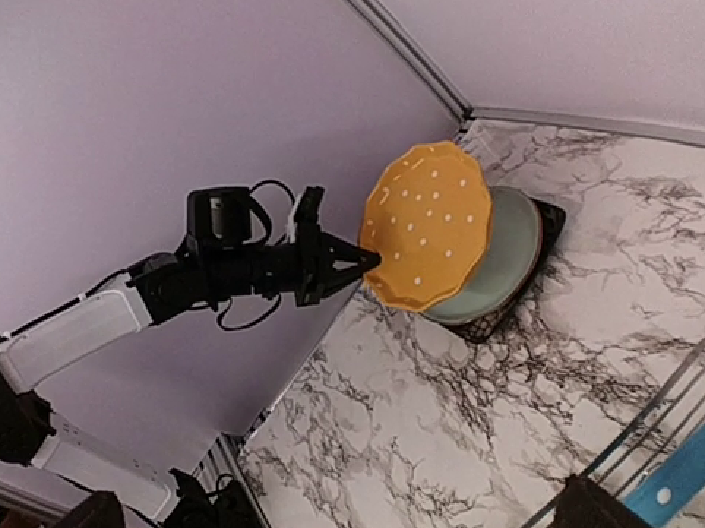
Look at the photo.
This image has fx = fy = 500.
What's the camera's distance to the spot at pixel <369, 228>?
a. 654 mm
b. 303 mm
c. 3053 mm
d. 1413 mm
a. 654 mm
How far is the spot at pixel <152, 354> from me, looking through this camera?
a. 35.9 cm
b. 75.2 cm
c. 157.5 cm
b. 75.2 cm
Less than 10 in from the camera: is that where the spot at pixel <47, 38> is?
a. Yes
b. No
b. No
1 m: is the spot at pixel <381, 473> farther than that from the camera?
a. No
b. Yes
a. No
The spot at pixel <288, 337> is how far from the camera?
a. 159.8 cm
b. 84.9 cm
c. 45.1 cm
b. 84.9 cm
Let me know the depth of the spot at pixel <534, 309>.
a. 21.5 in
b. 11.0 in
a. 21.5 in
